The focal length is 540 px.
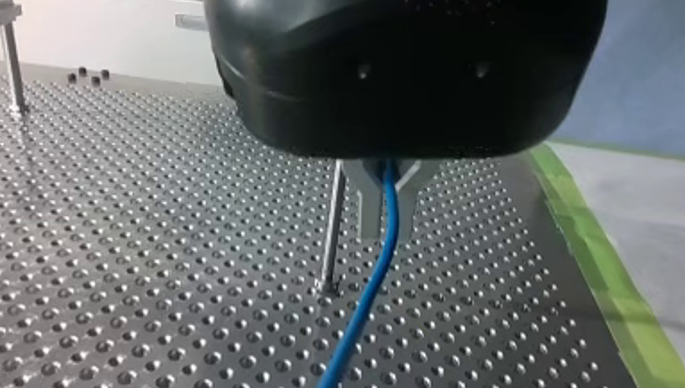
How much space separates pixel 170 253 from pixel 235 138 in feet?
0.721

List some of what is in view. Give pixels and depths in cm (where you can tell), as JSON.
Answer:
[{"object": "thin blue cable", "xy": [363, 304]}, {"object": "thin silver metal post", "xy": [333, 224], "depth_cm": 35.3}]

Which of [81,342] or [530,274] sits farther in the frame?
[530,274]

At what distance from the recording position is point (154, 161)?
0.510 m

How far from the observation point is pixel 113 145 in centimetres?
53.2

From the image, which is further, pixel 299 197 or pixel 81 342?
pixel 299 197

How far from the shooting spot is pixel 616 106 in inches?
35.04

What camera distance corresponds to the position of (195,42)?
3.758 feet

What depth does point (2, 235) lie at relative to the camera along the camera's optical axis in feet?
1.255

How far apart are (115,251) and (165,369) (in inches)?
4.90

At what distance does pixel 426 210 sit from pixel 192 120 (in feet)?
0.946

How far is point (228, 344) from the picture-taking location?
0.315 meters

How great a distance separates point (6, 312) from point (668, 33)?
107.3 cm

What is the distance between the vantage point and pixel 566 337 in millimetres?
360

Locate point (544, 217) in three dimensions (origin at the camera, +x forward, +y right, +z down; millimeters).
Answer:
(512, 190, 22)

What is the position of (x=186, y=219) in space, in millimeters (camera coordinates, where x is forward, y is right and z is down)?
(428, -123, 20)

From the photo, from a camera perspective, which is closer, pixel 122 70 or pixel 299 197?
pixel 299 197

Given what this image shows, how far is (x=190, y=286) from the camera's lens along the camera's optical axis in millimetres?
356
